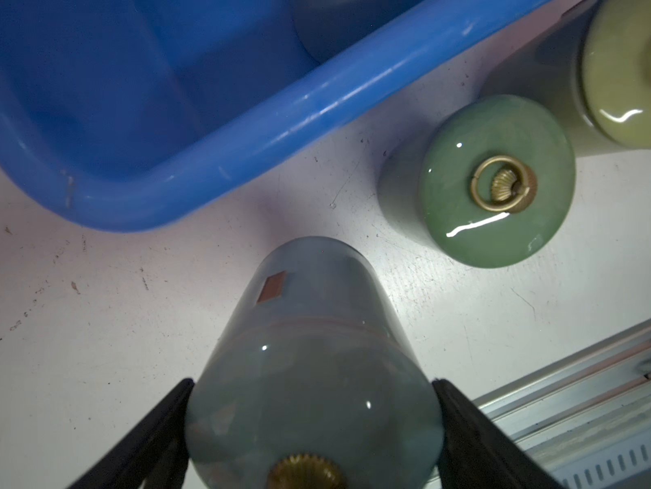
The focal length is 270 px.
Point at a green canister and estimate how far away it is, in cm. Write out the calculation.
Location: (477, 184)
Endpoints: (444, 122), (524, 258)
Apparent size = √((524 − 444)² + (258 − 122)²) = 158 px
Physical size ≈ 7.6 cm
Distance from the camera = focal length × physical size ÷ apparent size = 270 × 7.6 ÷ 158 = 13.0 cm
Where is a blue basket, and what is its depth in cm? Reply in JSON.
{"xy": [162, 82], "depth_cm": 19.3}
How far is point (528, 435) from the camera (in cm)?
25.3
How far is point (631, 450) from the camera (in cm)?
25.4
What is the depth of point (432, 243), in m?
0.15
